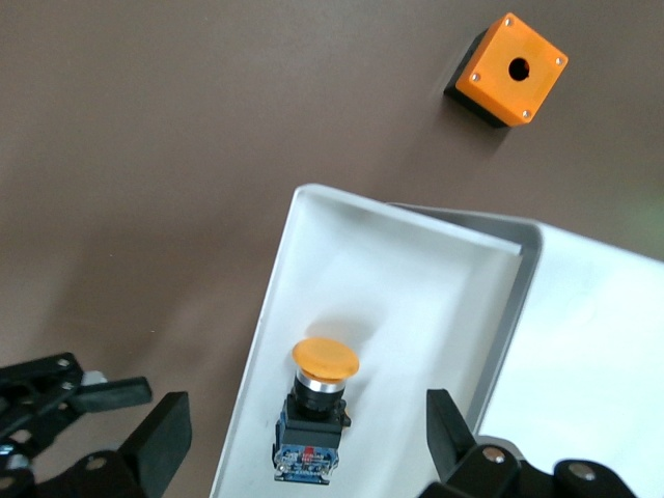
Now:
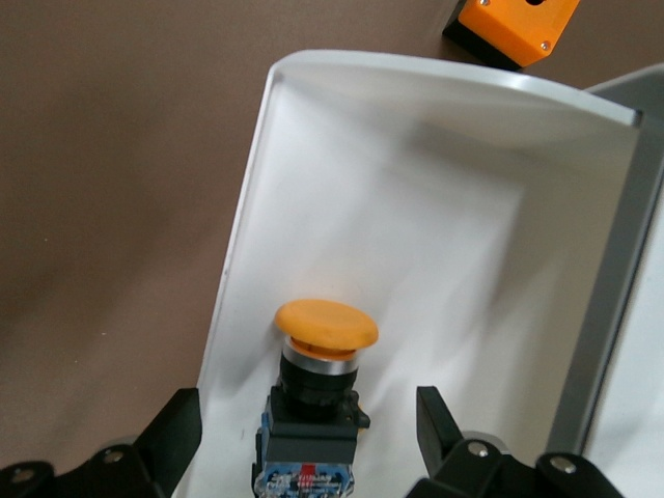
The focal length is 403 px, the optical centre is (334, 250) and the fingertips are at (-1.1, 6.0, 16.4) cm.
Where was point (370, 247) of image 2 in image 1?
[359, 306]
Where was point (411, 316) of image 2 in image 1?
[385, 351]
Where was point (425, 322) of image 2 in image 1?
[396, 355]
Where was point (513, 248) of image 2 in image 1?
[459, 308]
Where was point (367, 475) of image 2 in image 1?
[347, 457]
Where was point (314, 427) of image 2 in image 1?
[315, 424]
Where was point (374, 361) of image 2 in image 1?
[357, 380]
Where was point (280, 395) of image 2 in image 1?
[293, 401]
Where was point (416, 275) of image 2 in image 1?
[390, 324]
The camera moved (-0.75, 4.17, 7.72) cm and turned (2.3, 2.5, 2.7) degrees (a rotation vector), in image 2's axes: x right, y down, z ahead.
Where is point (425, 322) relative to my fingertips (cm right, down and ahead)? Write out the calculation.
Same point in image 1: (396, 355)
Lens distortion: small
Corrected for the turn = (396, 355) rotated by (-2.3, -2.5, -2.7) degrees = (384, 369)
Shift in y = 369 - 322 = 47 px
Pixels from centre = 369 - 250 = 119 px
Depth = (focal length · move down - pixels from centre · move ahead) / shift = (403 · 4.17 - 119 · 7.72) / 47 = (1680.51 - 918.68) / 47 = 761.83 / 47 = 16.2 cm
Right of the camera = (x - centre x) · depth / focal length = (425 - 334) · 16.2 / 403 = 3.7 cm
Down from the camera = (y - centre y) · depth / focal length = (322 - 250) · 16.2 / 403 = 2.9 cm
Offset = (right, down, depth) - fingertips = (3.7, 2.9, 16.2) - (-1.1, 6.0, 16.4) = (4.8, -3.1, -0.2) cm
If I closed now, would that point be between the fingertips? no
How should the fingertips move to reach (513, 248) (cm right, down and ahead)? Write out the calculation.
Same point in image 1: (459, 308)
Lens distortion: small
Corrected for the turn = (459, 308) rotated by (-2.3, -2.5, -2.7) degrees = (444, 318)
Shift in y = 318 - 248 = 70 px
Pixels from centre = 318 - 250 = 68 px
Depth = (focal length · move down - pixels from centre · move ahead) / shift = (403 · 4.17 - 68 · 7.72) / 70 = (1680.51 - 524.96) / 70 = 1155.55 / 70 = 16.5 cm
Right of the camera = (x - centre x) · depth / focal length = (513 - 334) · 16.5 / 403 = 7.3 cm
Down from the camera = (y - centre y) · depth / focal length = (248 - 250) · 16.5 / 403 = -0.1 cm
Offset = (right, down, depth) - fingertips = (7.3, -0.1, 16.5) - (-1.1, 6.0, 16.4) = (8.4, -6.1, 0.1) cm
If I closed now, would that point be between the fingertips? no
